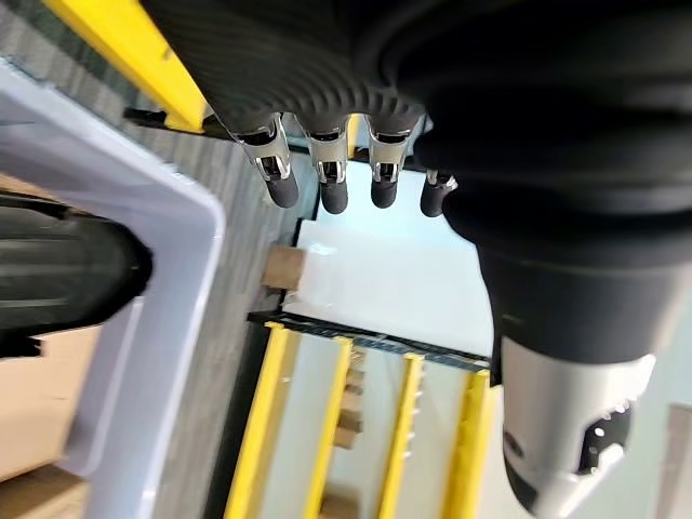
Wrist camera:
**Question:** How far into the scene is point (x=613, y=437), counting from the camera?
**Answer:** I'd estimate 63 mm.

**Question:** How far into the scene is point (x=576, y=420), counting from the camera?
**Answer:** I'd estimate 62 mm.

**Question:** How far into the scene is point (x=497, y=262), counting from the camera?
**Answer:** I'd estimate 62 mm.

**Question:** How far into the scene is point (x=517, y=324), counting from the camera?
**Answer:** I'd estimate 65 mm.

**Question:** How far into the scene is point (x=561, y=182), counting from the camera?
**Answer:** I'd estimate 49 mm.

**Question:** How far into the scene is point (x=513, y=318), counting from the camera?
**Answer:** I'd estimate 65 mm.

